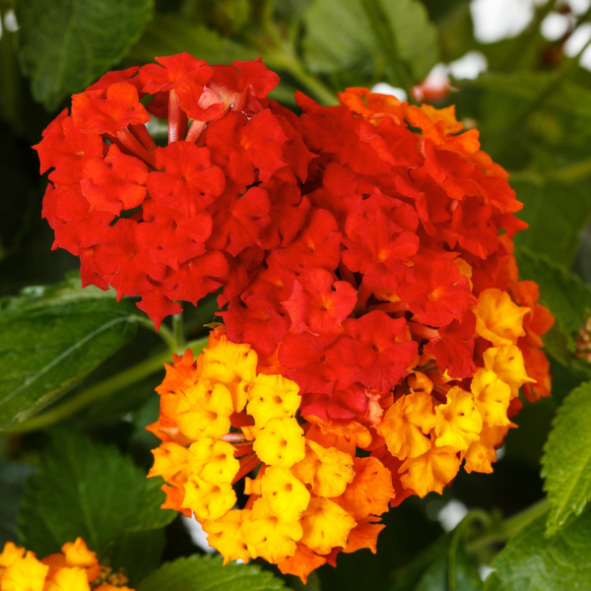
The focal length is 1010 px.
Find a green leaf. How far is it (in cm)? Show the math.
Location: (94, 505)
Edges: (34, 474), (163, 541)
Size in pixels = sqrt((163 - 34)^2 + (541 - 474)^2) = 145 px
True size: about 1.9 cm
Distance from the camera = focal length * true size / size in pixels = 1010 * 1.9 / 145 = 13.2 cm
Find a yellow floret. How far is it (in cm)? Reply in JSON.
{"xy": [230, 368], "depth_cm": 9.9}
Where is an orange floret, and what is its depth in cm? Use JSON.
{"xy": [409, 426], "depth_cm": 9.8}
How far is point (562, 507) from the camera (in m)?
0.111
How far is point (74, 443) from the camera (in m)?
0.143
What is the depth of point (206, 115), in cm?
9.5
